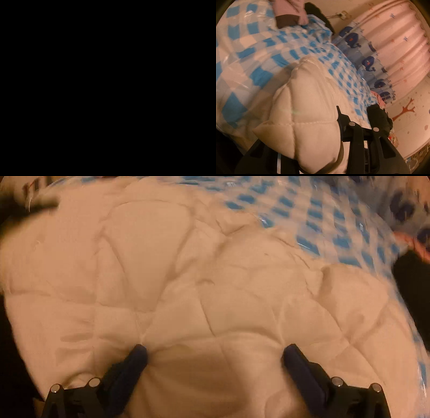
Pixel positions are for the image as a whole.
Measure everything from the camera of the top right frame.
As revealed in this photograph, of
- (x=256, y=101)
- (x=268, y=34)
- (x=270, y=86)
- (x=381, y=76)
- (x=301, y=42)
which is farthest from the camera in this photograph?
(x=381, y=76)

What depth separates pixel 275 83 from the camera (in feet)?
0.62

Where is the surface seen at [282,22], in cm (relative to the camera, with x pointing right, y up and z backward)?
(-20.9, 34.1, -29.7)

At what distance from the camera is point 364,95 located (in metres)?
0.85

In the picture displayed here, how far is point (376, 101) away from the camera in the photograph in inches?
47.96

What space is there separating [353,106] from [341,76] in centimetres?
29.1

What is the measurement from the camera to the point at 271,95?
0.17 m

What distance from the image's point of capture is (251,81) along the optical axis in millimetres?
131

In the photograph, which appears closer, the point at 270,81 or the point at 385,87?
the point at 270,81

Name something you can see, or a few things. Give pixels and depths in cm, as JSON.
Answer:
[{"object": "whale-print curtain", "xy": [370, 60], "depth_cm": 99.7}, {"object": "checked cover", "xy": [256, 53], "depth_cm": 15.8}]

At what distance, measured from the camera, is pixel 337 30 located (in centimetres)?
102.3

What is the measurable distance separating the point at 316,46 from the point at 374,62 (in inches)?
36.67

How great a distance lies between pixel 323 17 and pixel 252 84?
867 millimetres

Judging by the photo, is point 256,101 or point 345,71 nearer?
point 256,101

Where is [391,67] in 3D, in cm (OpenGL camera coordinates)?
(112.9, 32.0, -97.6)

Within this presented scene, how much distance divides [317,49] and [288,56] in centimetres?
36.1

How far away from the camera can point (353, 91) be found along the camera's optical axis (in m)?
0.76

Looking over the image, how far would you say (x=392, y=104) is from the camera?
137.4cm
